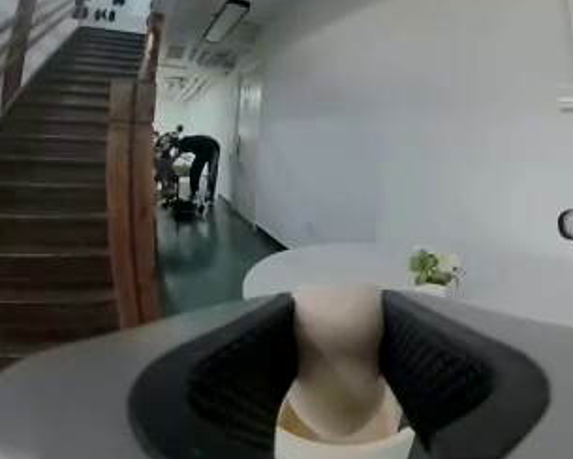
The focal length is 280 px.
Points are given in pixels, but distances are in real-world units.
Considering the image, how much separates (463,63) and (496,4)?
311 millimetres

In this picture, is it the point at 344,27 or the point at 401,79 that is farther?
the point at 344,27

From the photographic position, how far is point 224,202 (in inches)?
191.04

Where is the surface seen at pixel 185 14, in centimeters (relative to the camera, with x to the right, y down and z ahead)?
(-134.9, -248.4, 277.1)

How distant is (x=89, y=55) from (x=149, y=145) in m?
3.540

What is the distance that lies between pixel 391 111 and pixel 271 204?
1.866 meters

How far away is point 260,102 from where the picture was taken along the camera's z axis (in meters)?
3.162

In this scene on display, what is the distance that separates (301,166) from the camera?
2.421 m

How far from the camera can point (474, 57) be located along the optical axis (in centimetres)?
91.1

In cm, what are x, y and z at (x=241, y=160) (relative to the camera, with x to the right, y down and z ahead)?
(-64.5, -93.4, 390.3)

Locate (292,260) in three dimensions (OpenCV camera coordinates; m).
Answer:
(0.016, 0.095, 0.883)

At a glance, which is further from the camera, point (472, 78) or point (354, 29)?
point (354, 29)

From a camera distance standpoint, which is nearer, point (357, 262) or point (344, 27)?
point (357, 262)

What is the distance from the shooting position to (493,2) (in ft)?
2.458

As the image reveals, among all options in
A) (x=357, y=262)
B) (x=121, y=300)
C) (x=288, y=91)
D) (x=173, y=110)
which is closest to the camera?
(x=357, y=262)

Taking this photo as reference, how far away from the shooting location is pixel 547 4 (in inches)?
22.05

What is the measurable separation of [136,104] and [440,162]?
1313 millimetres

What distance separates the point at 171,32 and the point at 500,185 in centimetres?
425.6

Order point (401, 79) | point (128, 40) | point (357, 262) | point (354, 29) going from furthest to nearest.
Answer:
point (128, 40)
point (354, 29)
point (401, 79)
point (357, 262)

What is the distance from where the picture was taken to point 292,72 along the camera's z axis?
2.404 meters

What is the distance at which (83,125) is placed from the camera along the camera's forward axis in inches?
91.64

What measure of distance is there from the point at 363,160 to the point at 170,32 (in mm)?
3489

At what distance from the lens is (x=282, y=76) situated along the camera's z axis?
2580mm
